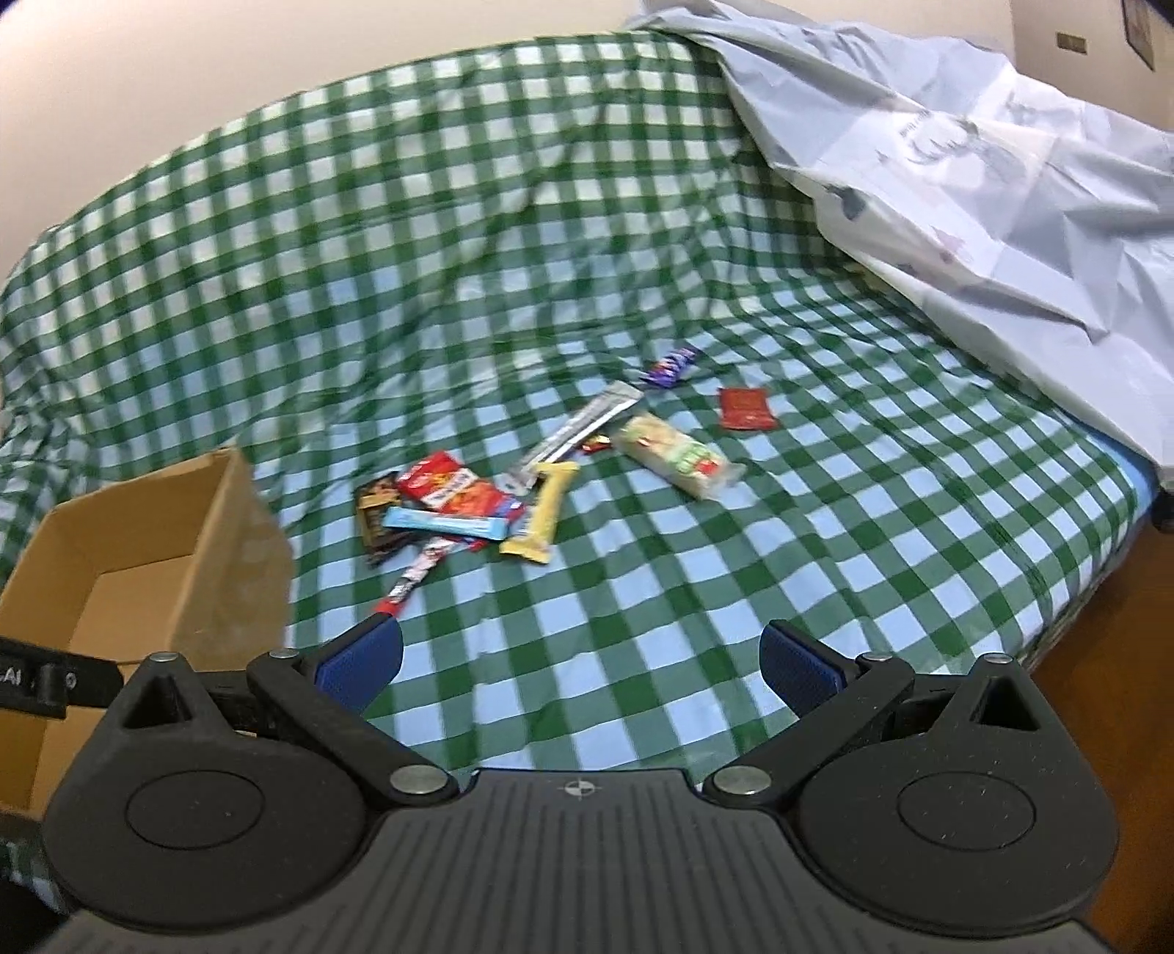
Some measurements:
the pale cracker pack seen at (x=676, y=456) grip opening: 4.5 centimeters
farther target (the yellow bar seen at (x=547, y=514), the light grey crumpled sheet seen at (x=991, y=184)): the light grey crumpled sheet
the red packet seen at (x=747, y=408) camera depth: 55.1 centimeters
distance from camera to the pale cracker pack seen at (x=676, y=456): 47.7 centimeters
